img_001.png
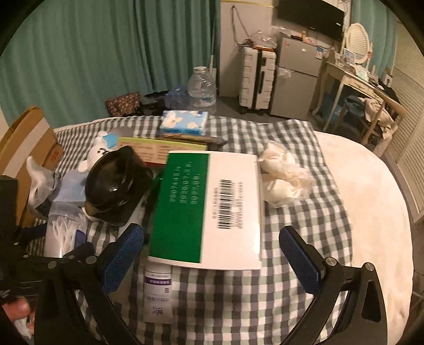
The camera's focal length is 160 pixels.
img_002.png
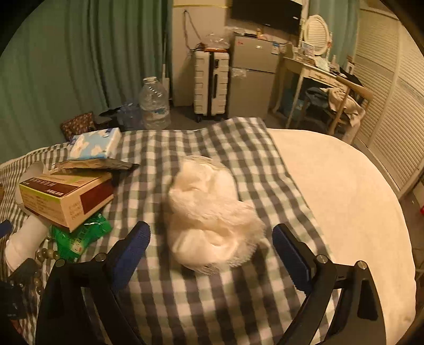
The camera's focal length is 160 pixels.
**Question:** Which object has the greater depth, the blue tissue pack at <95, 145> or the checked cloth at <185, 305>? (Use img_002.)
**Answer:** blue tissue pack

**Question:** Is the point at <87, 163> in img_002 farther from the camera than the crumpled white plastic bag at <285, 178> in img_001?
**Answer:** no

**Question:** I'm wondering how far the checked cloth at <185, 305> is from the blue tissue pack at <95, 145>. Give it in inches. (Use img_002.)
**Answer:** 7.6

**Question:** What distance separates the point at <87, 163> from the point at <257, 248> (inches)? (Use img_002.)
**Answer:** 6.3

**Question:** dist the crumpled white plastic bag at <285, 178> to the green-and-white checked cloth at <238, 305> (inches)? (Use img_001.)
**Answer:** 5.5

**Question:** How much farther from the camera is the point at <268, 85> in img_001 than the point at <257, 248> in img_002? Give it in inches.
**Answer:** 40.2

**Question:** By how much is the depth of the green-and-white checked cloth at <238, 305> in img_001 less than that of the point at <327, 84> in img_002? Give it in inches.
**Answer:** 35.0

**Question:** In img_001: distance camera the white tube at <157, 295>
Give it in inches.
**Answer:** 4.8

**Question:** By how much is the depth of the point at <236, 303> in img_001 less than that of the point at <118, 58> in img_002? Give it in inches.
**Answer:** 38.4

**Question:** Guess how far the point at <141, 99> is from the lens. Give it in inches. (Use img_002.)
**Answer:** 41.4

